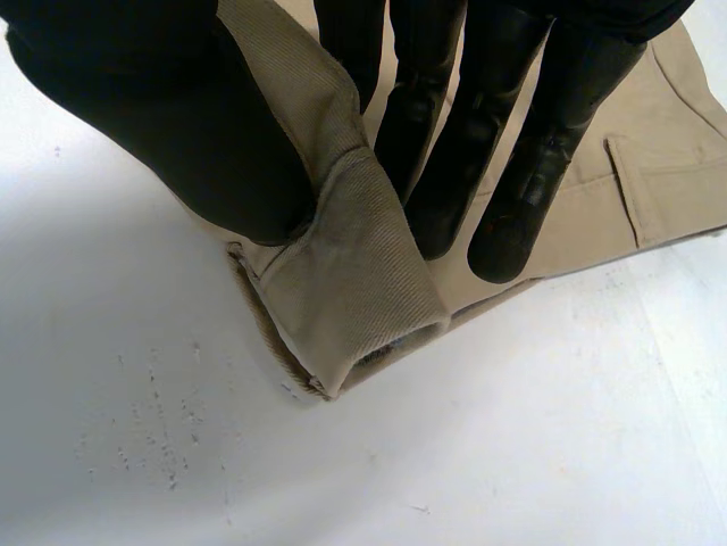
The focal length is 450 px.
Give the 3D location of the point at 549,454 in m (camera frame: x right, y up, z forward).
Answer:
(0.080, -0.078, 0.187)

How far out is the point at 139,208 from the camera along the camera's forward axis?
0.137 meters

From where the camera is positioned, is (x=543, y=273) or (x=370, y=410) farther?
(x=543, y=273)

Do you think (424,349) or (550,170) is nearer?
(550,170)

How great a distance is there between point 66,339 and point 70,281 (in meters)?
0.016

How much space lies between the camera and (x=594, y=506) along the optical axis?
192 millimetres

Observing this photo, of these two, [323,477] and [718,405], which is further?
[718,405]

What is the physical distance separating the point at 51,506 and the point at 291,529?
64mm

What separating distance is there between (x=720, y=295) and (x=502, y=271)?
0.833ft

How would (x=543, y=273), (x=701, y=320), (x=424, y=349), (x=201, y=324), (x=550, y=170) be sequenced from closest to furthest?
(x=550, y=170) → (x=201, y=324) → (x=424, y=349) → (x=543, y=273) → (x=701, y=320)

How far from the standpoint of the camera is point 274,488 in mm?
135

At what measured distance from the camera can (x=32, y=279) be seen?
0.399ft

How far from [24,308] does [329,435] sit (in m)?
0.096

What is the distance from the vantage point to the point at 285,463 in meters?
0.139

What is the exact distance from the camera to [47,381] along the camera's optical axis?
0.386ft

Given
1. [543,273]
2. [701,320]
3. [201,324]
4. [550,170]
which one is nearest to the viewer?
[550,170]

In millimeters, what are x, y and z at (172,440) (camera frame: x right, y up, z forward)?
(-53, -49, 127)

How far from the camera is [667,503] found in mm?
213

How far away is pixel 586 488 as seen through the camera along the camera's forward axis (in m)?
0.192

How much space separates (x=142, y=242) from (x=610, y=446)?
0.703ft

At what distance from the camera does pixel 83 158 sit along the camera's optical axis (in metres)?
0.133

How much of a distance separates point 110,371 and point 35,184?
0.058 meters

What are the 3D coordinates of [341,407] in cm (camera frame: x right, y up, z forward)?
(-0.6, -4.7, 15.1)
